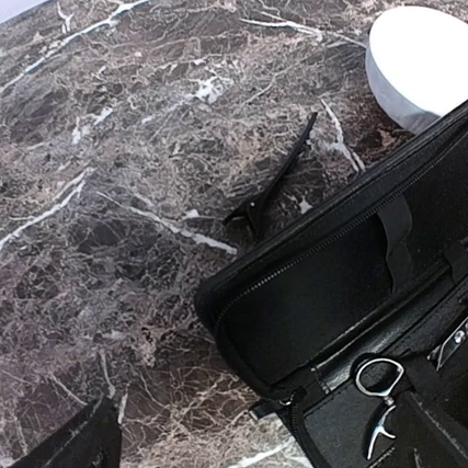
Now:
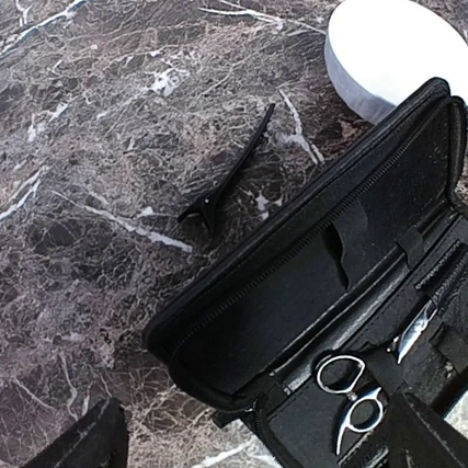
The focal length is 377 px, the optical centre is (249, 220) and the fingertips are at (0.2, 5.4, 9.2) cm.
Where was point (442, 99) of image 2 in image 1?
out of view
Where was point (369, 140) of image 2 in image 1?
[414, 145]
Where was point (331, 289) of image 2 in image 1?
[376, 289]
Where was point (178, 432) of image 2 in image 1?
[216, 432]
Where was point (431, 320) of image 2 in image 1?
out of view
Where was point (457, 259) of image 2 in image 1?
out of view
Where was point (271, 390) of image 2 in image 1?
[310, 386]
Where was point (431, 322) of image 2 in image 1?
out of view
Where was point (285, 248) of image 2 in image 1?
[333, 230]
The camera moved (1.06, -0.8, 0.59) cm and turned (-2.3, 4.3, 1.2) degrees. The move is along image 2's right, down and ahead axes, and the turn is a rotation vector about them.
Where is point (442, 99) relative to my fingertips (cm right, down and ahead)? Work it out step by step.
Same point in image 1: out of view, so can't triangulate
Estimated depth ≈ 18.5 cm
Right of the camera ≈ 10.8 cm
Down from the camera ≈ -6.8 cm
From the fingertips = (right, down, depth) - fingertips = (10.8, -6.8, 18.5) - (0.2, 5.4, 9.2) = (10.6, -12.2, 9.3) cm
Between the fingers? no
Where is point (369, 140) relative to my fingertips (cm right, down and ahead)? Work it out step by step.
Same point in image 1: (414, 145)
Lens distortion: too large to triangulate
Estimated depth ≈ 17.0 cm
Right of the camera ≈ 5.7 cm
Down from the camera ≈ -3.8 cm
From the fingertips = (right, down, depth) - fingertips = (5.7, -3.8, 17.0) - (0.2, 5.4, 9.2) = (5.5, -9.2, 7.8) cm
Between the fingers? no
